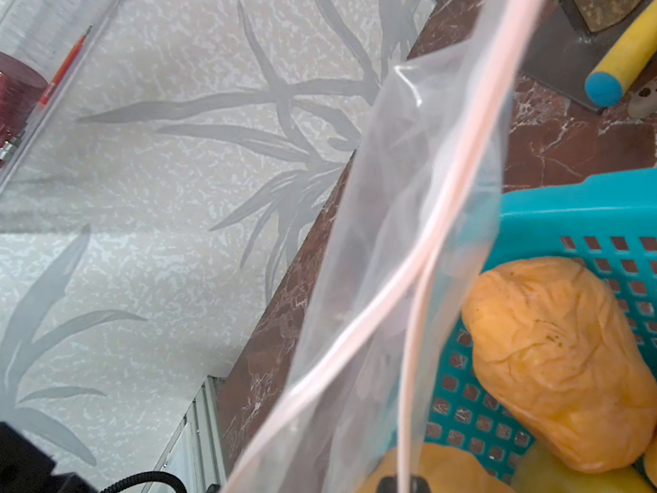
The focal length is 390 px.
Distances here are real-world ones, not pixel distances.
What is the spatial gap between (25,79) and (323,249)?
33.9cm

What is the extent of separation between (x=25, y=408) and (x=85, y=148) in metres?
0.359

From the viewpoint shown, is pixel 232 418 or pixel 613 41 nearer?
pixel 613 41

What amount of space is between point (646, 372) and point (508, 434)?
7.7 centimetres

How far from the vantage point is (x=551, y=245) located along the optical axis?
159 mm

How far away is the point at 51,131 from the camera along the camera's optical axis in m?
0.560

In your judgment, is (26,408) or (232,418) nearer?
(232,418)

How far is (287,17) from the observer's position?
0.608 meters

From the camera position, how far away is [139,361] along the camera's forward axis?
0.664 meters

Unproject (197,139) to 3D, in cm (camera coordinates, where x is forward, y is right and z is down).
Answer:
(61.2, -18.0, -14.1)

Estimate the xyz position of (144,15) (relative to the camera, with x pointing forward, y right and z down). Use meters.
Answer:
(0.559, -0.223, -0.269)

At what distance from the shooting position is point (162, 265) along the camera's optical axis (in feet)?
2.097

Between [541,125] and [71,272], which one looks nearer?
[541,125]

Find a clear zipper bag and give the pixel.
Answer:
[399, 192]

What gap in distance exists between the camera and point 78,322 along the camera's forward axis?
0.624 metres

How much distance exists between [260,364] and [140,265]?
0.229 meters

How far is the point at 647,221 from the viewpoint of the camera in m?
0.119

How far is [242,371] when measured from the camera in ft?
1.961
